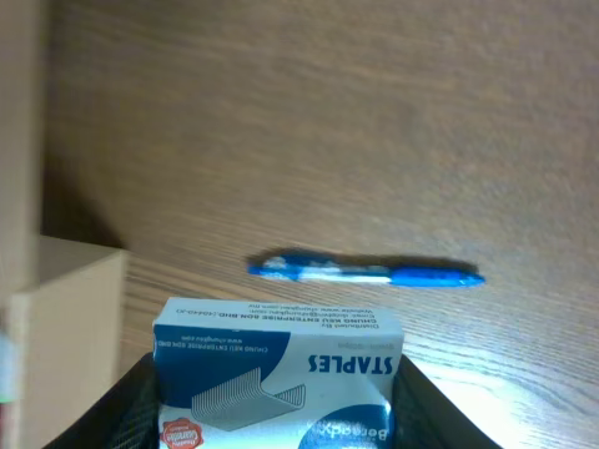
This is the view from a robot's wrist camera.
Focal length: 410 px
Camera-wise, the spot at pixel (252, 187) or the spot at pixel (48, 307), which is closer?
the spot at pixel (48, 307)
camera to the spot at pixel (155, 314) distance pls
around 0.270 meters
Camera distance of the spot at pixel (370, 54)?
around 0.244 meters
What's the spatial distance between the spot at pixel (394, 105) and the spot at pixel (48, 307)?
around 0.217 meters
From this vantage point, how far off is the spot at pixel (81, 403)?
around 0.232 meters
